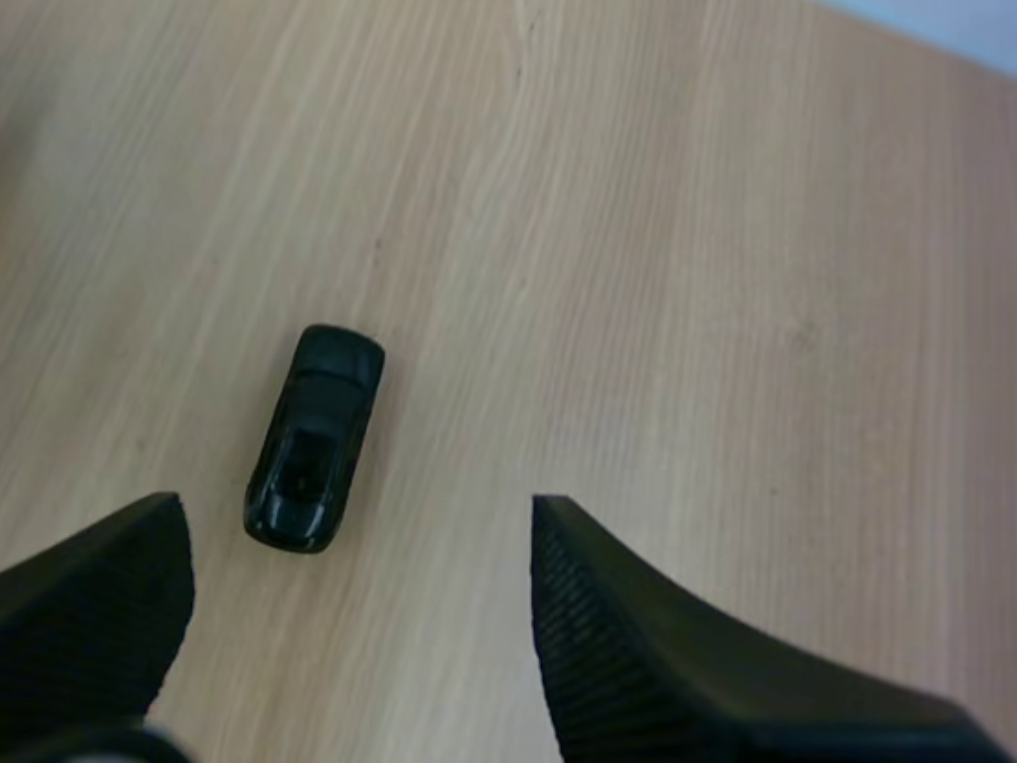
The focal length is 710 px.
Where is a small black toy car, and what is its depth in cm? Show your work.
Pixel: (299, 486)
Edge pixels: (279, 548), (351, 332)
Size in pixels = sqrt((351 - 279)^2 + (548 - 332)^2) = 228 px
True size: about 6.6 cm
Depth = focal length * true size / size in pixels = 710 * 6.6 / 228 = 20.6 cm
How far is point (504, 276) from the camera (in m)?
0.25
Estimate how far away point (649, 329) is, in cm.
25.8
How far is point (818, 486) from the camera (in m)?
0.26
